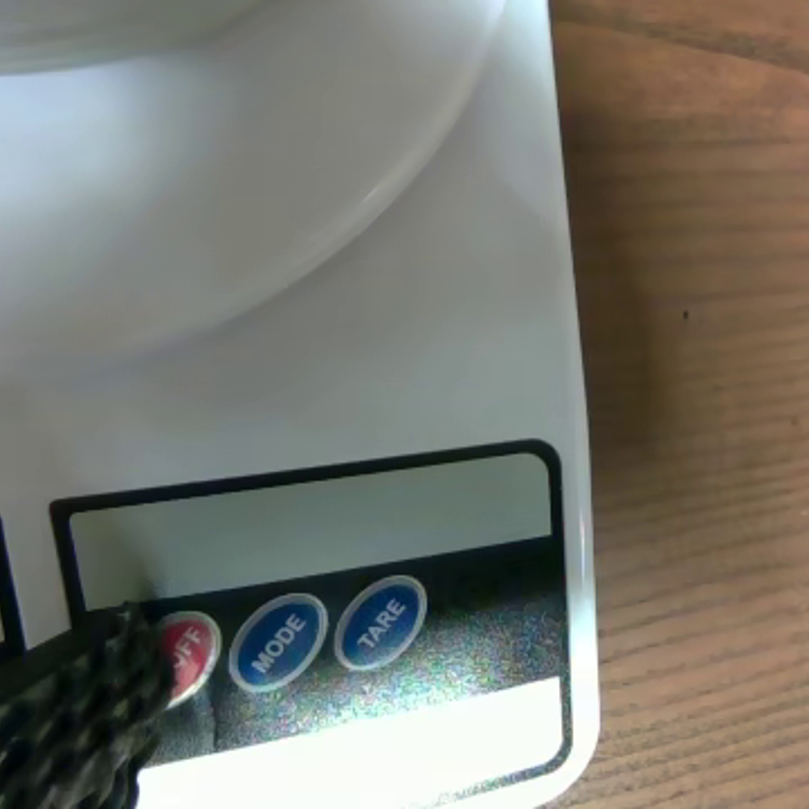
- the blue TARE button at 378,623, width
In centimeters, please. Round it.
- The estimated width of the blue TARE button at 378,623 is 1 cm.
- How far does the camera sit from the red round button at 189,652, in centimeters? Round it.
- The z-distance from the camera to the red round button at 189,652 is 10 cm.
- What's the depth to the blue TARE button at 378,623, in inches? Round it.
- Seen from the camera, the blue TARE button at 378,623 lies at a depth of 4 in.
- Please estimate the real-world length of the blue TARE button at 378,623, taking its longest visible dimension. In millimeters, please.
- The longest side of the blue TARE button at 378,623 is approximately 16 mm.
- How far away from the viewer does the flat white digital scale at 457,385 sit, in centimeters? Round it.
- From where the picture was taken, the flat white digital scale at 457,385 is about 11 cm away.
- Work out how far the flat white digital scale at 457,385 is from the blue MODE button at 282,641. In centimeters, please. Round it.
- A straight line from the flat white digital scale at 457,385 to the blue MODE button at 282,641 would be 4 cm long.
